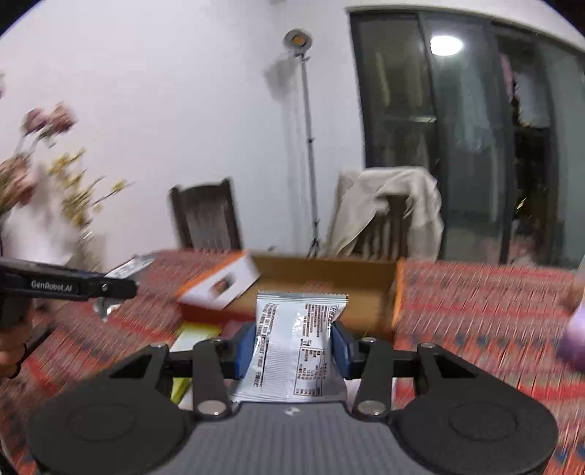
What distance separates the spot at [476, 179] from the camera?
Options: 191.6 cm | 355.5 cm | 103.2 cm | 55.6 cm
191.6 cm
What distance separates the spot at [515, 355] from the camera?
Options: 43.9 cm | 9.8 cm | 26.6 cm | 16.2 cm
26.6 cm
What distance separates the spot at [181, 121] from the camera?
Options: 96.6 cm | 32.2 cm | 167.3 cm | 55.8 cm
96.6 cm
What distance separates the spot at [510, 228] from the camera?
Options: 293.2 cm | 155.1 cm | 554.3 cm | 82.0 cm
155.1 cm
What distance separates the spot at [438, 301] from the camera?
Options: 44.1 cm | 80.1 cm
44.1 cm
